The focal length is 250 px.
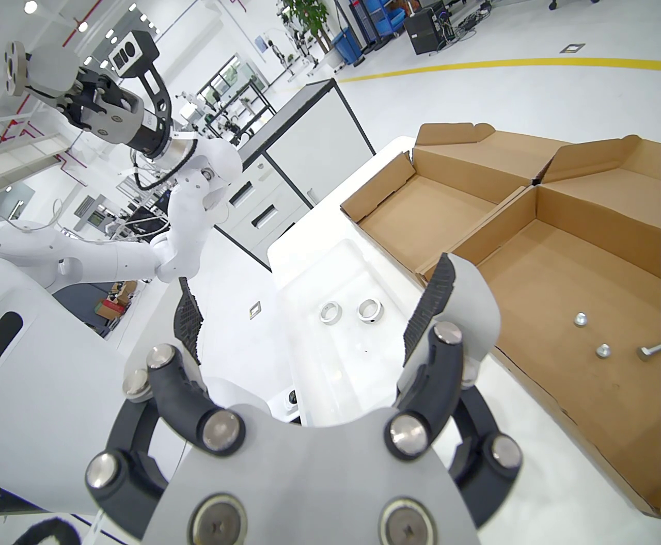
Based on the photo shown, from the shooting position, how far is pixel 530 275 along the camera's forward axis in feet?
1.106

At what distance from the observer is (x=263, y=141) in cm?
95.0

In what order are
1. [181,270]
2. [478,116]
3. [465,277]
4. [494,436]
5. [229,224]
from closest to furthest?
[494,436] → [465,277] → [181,270] → [229,224] → [478,116]

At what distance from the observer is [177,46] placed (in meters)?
4.361

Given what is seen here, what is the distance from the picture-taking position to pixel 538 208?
0.360m

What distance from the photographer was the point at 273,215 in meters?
1.084

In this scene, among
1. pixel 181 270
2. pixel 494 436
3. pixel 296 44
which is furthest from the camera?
pixel 296 44

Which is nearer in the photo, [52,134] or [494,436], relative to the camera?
[494,436]

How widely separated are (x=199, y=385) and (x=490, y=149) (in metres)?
0.663

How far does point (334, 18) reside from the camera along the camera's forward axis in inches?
163.44

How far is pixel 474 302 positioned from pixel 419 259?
41.8cm

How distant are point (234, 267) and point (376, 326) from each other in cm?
244.5

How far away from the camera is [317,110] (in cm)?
91.6

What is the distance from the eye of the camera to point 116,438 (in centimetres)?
6.4

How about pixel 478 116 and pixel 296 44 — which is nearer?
pixel 478 116

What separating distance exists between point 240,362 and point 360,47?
5.401 meters

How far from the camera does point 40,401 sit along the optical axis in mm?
255

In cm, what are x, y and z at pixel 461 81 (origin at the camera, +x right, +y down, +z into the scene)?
(131.7, -164.7, 207.8)

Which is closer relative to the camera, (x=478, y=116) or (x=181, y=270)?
(x=181, y=270)

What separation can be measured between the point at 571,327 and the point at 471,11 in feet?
14.668

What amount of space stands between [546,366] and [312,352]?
368mm

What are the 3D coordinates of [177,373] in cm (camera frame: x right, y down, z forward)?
(-4.0, 3.1, 7.2)

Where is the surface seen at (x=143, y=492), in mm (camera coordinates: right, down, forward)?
(-38, 51, 52)
